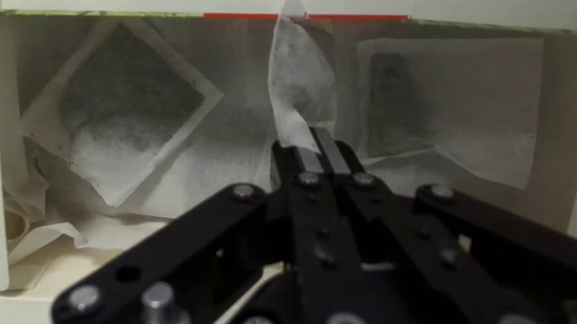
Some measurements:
With x increasing rightward, is the step dx from the image centre to the dark filling positive?
Options: yes | no
Answer: no
Is a small rightward camera yaw a good way to centre the dark filling?
Options: no | yes
Answer: no
